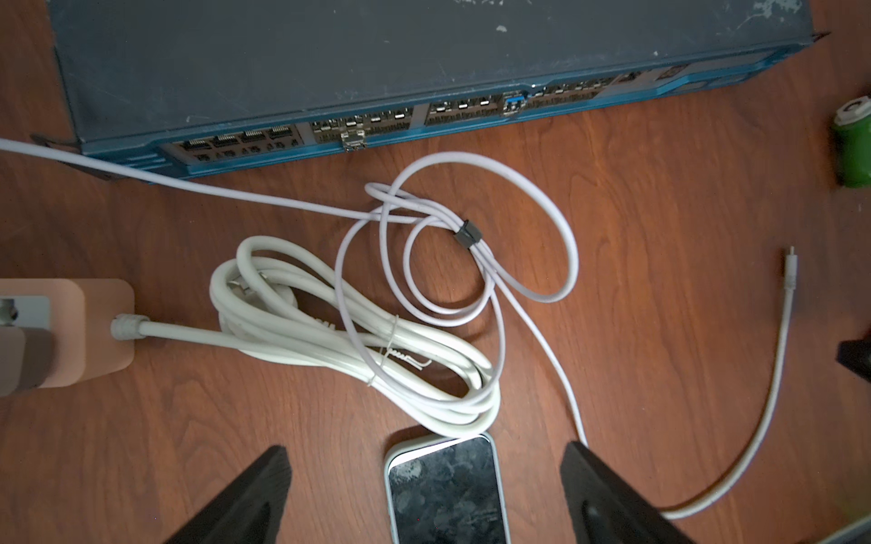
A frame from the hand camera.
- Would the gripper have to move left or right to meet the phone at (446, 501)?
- That's right.
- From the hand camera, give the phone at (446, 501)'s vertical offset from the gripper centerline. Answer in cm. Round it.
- About 12cm down.
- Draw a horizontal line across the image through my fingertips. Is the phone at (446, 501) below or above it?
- In the image, the phone at (446, 501) is below the fingertips.
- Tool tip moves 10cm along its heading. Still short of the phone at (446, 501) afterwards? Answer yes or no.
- No
